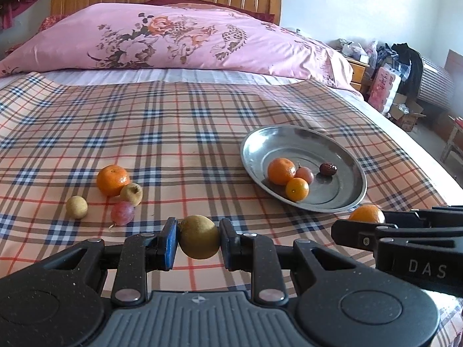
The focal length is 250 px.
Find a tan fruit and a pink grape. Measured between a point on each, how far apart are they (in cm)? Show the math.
Tan fruit: at (131, 193), depth ≈ 28.3 cm
Pink grape: at (122, 213), depth ≈ 25.9 cm
Offset across the image ≈ 2.0 cm
Depth offset = 28.3 - 25.9 = 2.4 cm
Total distance = √(offset across the image² + depth offset²) = √(2.0² + 2.4²) = 3.1 cm
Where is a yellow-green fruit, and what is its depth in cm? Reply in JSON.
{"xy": [198, 236], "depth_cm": 13.1}
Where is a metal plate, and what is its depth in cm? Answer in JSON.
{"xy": [351, 166], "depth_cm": 36.3}
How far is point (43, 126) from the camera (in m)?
0.44
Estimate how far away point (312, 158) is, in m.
0.40
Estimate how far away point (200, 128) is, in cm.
45.1
